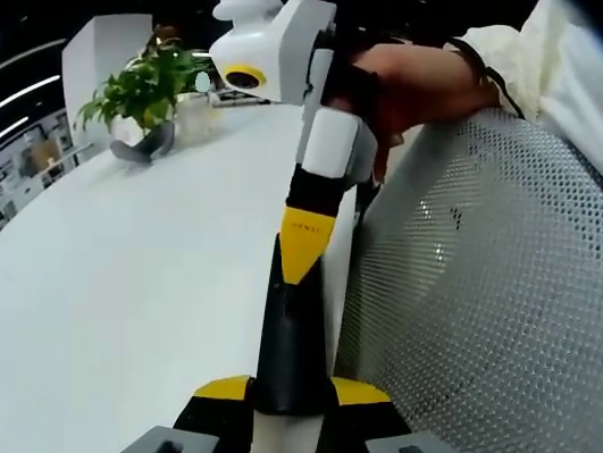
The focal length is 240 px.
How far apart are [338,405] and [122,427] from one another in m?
0.135

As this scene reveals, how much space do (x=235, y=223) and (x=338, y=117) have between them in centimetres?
18.1

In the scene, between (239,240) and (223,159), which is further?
(223,159)

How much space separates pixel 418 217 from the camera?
0.499 ft

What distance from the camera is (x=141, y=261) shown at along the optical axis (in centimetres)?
19.9

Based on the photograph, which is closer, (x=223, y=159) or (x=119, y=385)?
(x=119, y=385)

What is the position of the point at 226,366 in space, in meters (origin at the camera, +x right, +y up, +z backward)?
(-0.046, -0.084, -0.122)

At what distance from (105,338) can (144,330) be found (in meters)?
0.041

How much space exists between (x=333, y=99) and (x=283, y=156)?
0.340 meters

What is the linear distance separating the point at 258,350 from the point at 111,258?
0.202 m

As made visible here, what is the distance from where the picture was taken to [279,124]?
702 mm

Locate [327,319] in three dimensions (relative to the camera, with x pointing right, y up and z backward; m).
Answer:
(0.017, -0.060, -0.147)

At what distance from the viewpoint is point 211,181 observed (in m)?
0.348

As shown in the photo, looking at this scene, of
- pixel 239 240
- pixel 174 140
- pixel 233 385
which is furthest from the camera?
pixel 174 140

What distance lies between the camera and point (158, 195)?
1.048 ft

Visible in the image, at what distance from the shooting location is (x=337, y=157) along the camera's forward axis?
0.104 metres

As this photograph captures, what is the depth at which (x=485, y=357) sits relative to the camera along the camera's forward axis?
0.224 ft

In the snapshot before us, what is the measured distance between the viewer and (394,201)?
18.3 cm

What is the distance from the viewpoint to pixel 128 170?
1.473 ft

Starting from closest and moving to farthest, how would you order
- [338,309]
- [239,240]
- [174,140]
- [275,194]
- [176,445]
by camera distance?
[176,445]
[338,309]
[239,240]
[275,194]
[174,140]

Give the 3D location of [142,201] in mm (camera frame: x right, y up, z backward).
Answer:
(-241, 45, -308)

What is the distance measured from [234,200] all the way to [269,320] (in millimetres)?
194

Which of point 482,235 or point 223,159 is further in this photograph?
point 223,159
